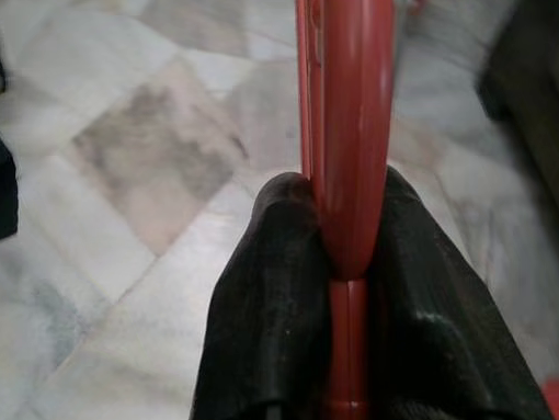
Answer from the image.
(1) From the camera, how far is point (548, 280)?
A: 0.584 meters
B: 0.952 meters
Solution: B
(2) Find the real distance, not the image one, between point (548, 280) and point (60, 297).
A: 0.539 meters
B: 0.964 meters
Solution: B
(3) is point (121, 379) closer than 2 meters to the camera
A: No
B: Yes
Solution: B
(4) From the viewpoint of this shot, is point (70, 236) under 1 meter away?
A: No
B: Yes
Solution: B
